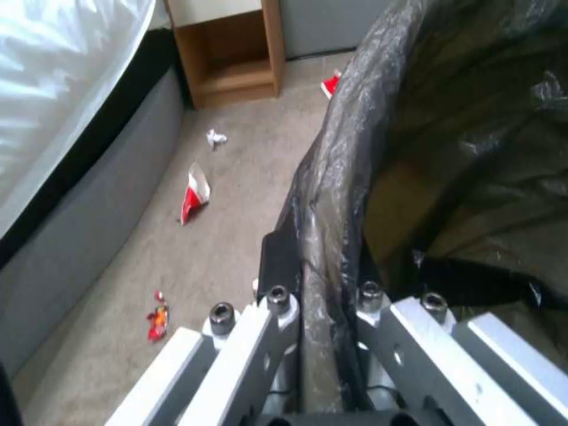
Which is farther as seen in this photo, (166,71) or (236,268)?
(166,71)

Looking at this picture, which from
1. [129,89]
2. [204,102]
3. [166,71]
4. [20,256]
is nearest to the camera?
[20,256]

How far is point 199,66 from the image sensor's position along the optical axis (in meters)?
1.337

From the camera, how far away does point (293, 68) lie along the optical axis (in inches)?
55.55

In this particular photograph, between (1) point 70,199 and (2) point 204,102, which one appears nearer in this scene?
(1) point 70,199

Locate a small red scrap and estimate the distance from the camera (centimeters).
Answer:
(157, 316), 69.2 centimeters

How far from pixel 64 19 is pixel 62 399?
60.8 centimetres

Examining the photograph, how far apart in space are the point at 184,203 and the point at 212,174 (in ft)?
0.532

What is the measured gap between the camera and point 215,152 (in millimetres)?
1084

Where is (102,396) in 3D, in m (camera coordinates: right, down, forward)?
(-0.369, 0.271, 0.588)

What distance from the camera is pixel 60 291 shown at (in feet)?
2.284

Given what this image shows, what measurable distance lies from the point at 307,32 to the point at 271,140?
1.976 ft

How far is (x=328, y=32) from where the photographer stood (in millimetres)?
1410

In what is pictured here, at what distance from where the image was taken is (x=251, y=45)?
1428mm

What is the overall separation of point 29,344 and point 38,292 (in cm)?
8.8

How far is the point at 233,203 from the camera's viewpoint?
89.6 centimetres

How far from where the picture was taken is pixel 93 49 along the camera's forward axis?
0.727 m

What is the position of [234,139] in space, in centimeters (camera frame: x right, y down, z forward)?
(-18.8, -22.4, 111.3)
